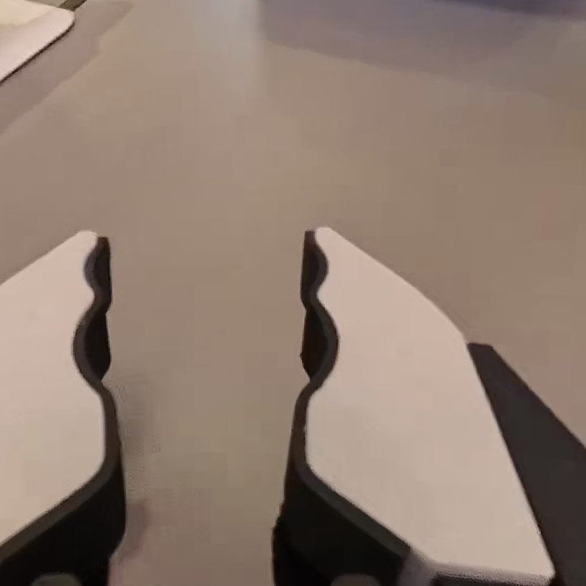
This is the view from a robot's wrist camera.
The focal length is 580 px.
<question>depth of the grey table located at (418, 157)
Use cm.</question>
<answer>34.9 centimeters.</answer>
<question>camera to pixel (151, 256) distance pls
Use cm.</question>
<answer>32.5 centimeters.</answer>
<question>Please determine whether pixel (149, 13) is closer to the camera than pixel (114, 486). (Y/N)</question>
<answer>N.</answer>
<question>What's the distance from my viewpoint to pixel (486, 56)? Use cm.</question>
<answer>39.7 centimeters.</answer>
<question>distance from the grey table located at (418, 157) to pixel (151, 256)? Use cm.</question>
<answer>16.6 centimeters.</answer>
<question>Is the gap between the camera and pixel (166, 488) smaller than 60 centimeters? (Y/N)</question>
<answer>Y.</answer>
